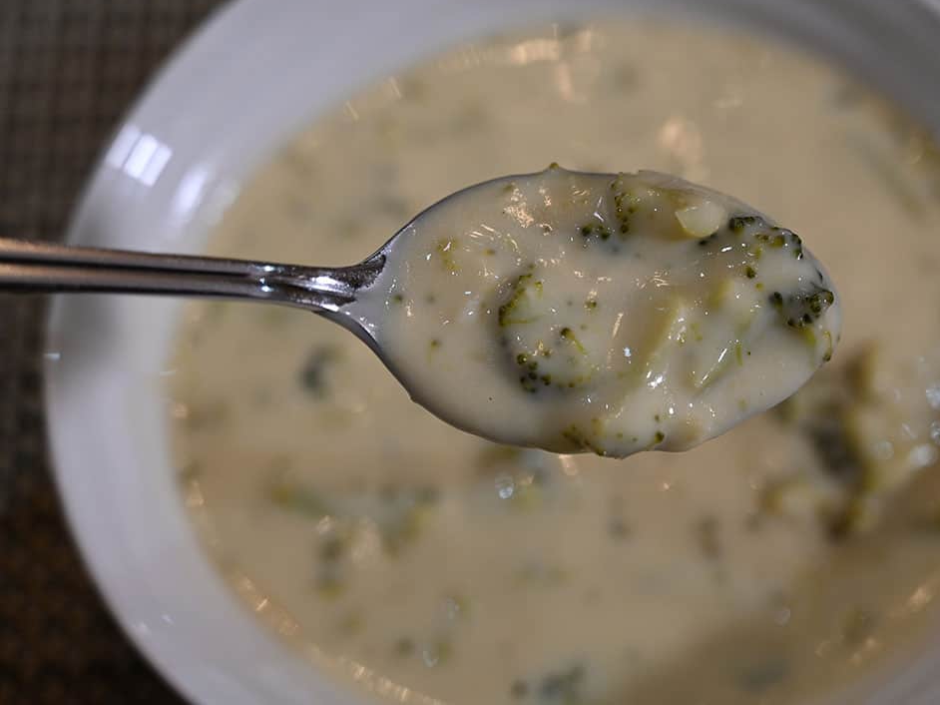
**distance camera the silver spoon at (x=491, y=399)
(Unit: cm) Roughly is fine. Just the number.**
22

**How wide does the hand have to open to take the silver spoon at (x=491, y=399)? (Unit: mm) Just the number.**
36

